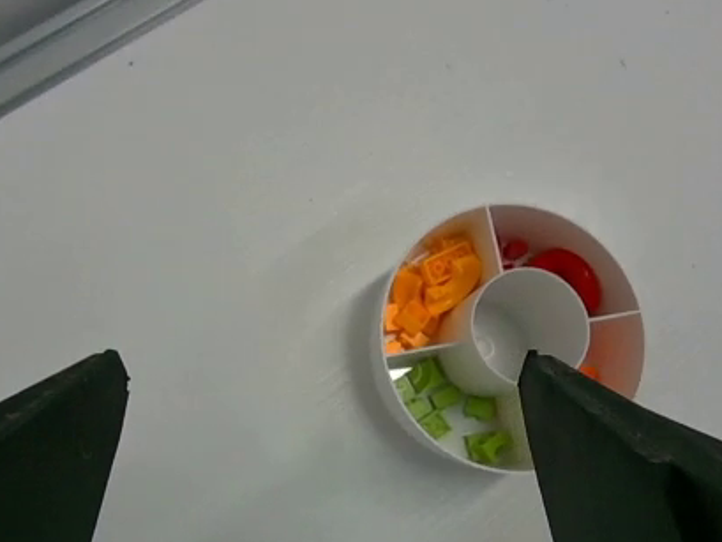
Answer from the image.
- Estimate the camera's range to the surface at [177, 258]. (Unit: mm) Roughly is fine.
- roughly 458 millimetres
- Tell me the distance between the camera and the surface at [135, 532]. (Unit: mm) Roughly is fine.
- roughly 418 millimetres
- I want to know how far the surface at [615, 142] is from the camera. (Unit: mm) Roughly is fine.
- roughly 509 millimetres
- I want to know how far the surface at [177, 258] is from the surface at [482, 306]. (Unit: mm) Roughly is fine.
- roughly 201 millimetres
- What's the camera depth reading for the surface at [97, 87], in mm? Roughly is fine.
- roughly 479 millimetres
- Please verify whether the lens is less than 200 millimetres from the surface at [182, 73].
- no
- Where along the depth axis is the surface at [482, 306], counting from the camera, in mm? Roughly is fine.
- roughly 424 millimetres
